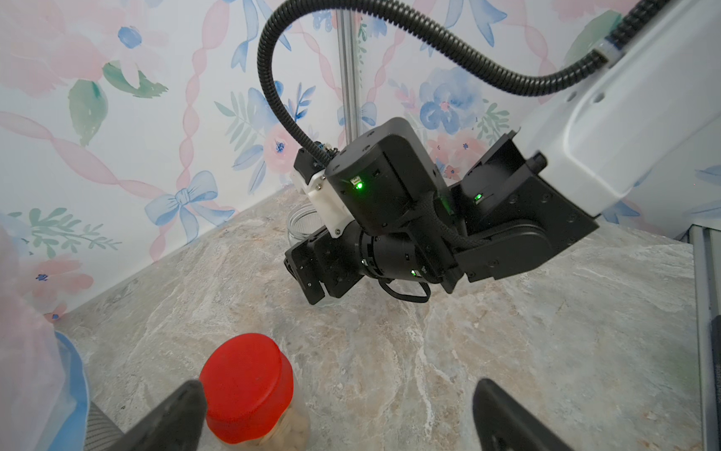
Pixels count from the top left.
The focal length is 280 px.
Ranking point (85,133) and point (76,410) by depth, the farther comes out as point (85,133).
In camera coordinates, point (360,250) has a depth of 28 cm.
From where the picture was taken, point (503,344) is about 36 cm away.
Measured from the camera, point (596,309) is 39 cm away.
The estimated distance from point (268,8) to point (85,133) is 40 cm.
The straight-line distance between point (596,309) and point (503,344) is 14 cm.
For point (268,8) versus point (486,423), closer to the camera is point (486,423).
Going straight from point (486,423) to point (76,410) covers 19 cm.
